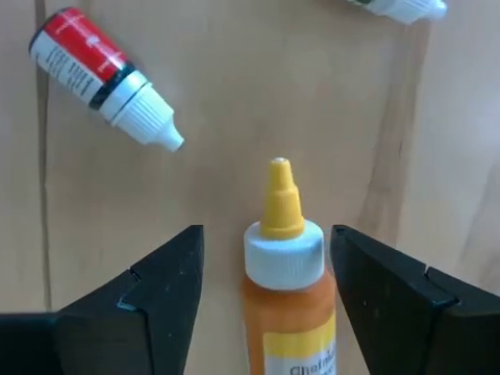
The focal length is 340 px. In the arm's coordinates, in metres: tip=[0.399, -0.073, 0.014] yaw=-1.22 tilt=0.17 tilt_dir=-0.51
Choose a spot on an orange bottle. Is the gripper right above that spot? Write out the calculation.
Orange bottle: pixel (283, 281)
Where the gripper would land: (275, 244)
Gap right in the image ~ 0.001 m
Gap up in the image ~ -0.009 m
Image right, in the arm's axes = (cos(yaw), sin(yaw)) = (cos(-1.22), sin(-1.22)) = (0.344, -0.939)
Image up, in the arm's axes = (-sin(yaw), cos(yaw)) = (0.939, 0.344)
Move = gap right * image right + gap up * image up = 0.001 * (0.344, -0.939) + (-0.009) * (0.939, 0.344) = (-0.008, -0.004) m
Goal = tip + move = (0.399, -0.073) + (-0.008, -0.004) = (0.391, -0.077) m
Length of the move = sqrt((-0.008)**2 + (-0.004)**2) = 0.009 m
Lined up (within 0.02 m)? 0.009 < 0.02, so yes
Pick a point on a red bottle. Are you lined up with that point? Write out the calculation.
Red bottle: pixel (99, 68)
Where the gripper would land: (275, 244)
Gap right in the image ~ -0.051 m
Gap up in the image ~ 0.053 m
Image right, in the arm's axes = (cos(yaw), sin(yaw)) = (cos(-1.22), sin(-1.22)) = (0.344, -0.939)
Image up, in the arm's axes = (-sin(yaw), cos(yaw)) = (0.939, 0.344)
Move = gap right * image right + gap up * image up = -0.051 * (0.344, -0.939) + 0.053 * (0.939, 0.344) = (0.032, 0.066) m
Goal = tip + move = (0.399, -0.073) + (0.032, 0.066) = (0.431, -0.007) m
Length of the move = sqrt(0.032**2 + 0.066**2) = 0.073 m
Lined up (within 0.02 m)? 0.073 >= 0.02, so no
